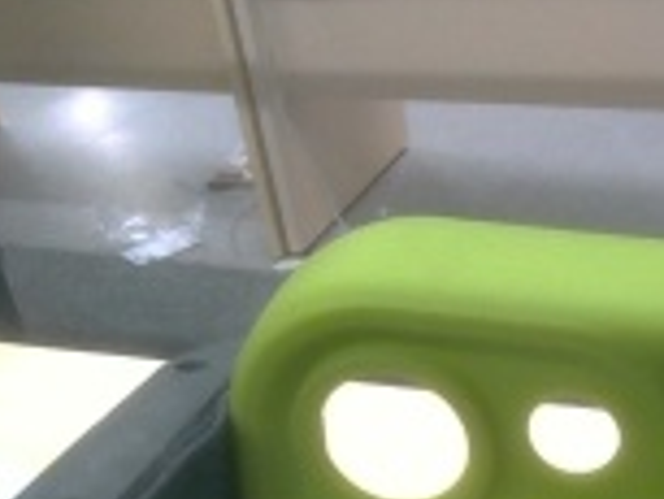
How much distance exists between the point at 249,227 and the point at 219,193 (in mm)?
211

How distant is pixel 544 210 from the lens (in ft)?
6.264

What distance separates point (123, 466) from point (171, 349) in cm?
160.3

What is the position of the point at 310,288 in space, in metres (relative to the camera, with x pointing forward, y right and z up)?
(0.081, -0.001, -0.003)

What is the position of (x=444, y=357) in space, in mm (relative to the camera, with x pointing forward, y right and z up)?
(77, 9, -9)

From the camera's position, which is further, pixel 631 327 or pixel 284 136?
pixel 284 136

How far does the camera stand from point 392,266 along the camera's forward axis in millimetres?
80

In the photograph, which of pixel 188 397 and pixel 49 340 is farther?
pixel 49 340

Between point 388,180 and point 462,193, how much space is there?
0.188 metres

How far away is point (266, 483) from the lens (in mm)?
87

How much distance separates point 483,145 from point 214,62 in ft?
2.388

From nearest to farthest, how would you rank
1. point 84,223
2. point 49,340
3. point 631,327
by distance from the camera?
point 631,327 → point 49,340 → point 84,223

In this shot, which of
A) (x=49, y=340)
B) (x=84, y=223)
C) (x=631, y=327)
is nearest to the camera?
(x=631, y=327)

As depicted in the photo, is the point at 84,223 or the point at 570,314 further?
the point at 84,223

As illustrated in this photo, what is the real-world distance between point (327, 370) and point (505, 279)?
1.7cm

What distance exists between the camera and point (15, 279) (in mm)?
1980

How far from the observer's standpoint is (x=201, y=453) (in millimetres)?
82

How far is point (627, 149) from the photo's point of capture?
212.1cm

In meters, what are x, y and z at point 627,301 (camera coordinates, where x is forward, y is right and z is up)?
(0.072, 0.023, -0.004)

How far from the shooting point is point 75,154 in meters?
2.530

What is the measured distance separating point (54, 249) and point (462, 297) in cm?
206.7

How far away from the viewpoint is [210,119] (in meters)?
2.589

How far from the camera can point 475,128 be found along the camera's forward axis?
2339 mm
